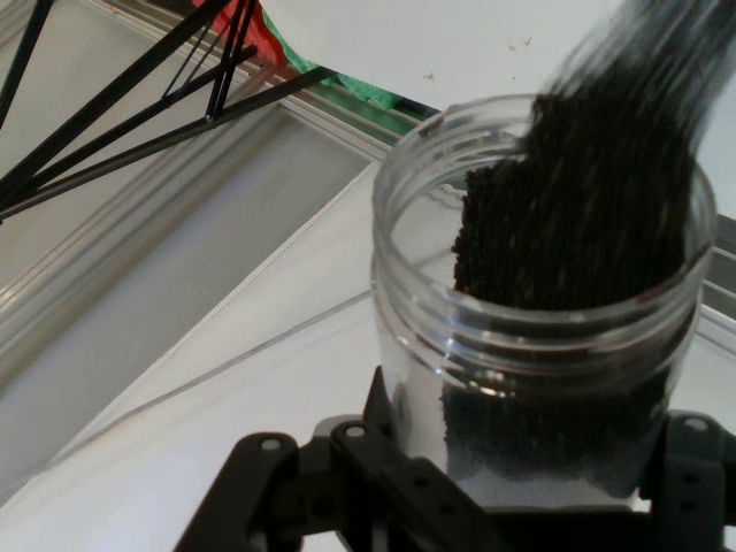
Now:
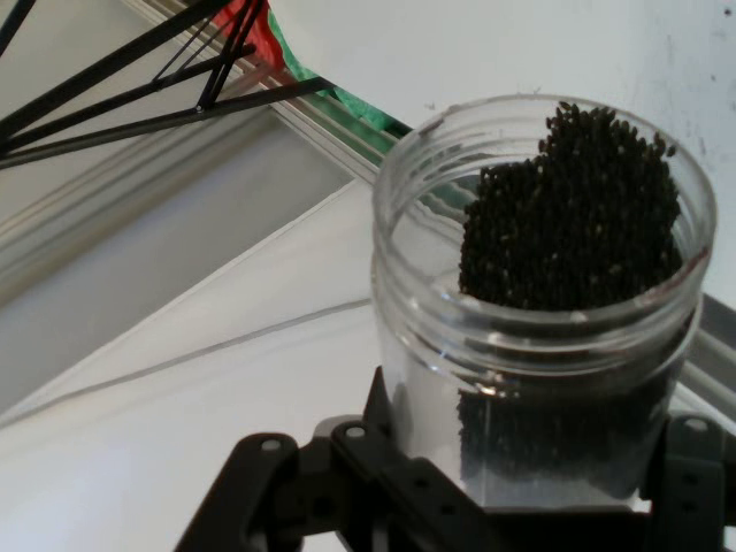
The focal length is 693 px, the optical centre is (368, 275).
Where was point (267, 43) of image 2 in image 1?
[267, 41]
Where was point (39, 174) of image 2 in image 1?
[70, 205]
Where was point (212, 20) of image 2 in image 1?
[210, 27]
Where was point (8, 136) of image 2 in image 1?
[33, 173]
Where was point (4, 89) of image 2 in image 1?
[24, 128]
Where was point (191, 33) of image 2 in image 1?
[192, 44]
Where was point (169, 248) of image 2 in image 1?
[204, 258]
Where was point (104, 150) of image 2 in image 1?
[127, 172]
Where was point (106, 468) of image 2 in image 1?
[176, 476]
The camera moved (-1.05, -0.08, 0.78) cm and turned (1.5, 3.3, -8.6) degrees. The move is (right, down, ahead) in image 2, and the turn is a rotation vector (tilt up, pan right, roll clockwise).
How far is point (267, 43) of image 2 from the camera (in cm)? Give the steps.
Same point in image 1: (267, 41)
Lens distortion: small
Without the rotation = (267, 41) rotated by (-1.5, -3.3, 8.6) degrees = (262, 44)
Parallax in x = 262 - 267 = -5 px, too small to triangulate
Depth ≈ 109.6 cm
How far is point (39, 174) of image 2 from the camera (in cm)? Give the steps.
Same point in image 1: (70, 205)
Lens distortion: small
Without the rotation = (70, 205) rotated by (-1.5, -3.3, 8.6) degrees = (36, 174)
Parallax in x = 36 - 39 = -3 px, too small to triangulate
Depth ≈ 113.4 cm
